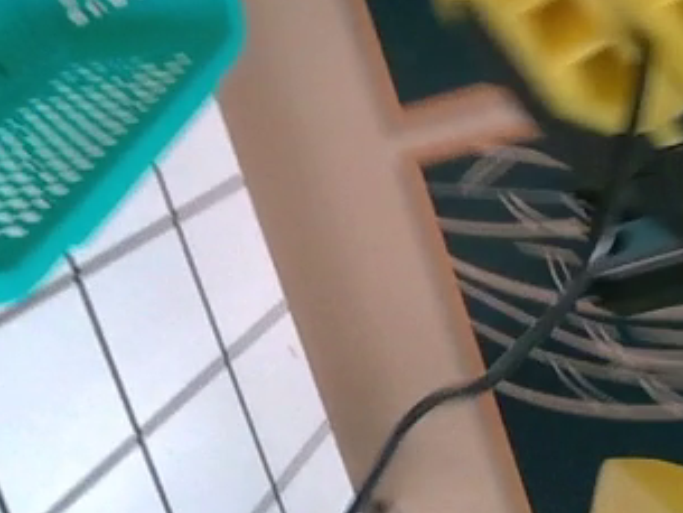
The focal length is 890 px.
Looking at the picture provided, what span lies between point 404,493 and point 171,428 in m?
0.293

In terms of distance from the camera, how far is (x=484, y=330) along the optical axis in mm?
686

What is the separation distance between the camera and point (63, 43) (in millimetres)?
488

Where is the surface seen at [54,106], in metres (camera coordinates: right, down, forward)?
(-0.149, -0.078, 0.444)

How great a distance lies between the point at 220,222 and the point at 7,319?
0.203m

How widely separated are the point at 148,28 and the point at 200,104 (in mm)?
79

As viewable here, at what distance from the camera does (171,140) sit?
410 millimetres

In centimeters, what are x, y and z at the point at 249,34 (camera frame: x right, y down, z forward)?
(-7.1, -17.2, 67.2)

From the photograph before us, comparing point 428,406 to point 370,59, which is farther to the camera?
point 428,406

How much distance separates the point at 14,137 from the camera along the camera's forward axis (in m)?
0.419

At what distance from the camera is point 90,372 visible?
1.589 feet

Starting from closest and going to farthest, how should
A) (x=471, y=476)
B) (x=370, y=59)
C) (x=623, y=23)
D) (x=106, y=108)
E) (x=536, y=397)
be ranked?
1. (x=623, y=23)
2. (x=106, y=108)
3. (x=370, y=59)
4. (x=536, y=397)
5. (x=471, y=476)

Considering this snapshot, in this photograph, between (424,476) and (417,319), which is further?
(424,476)

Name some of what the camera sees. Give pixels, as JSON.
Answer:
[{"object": "black cable", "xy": [426, 406]}]

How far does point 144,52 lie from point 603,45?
0.377 metres

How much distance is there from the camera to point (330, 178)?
69.0cm

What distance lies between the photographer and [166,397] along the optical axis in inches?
21.11

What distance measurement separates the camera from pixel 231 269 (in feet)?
2.025
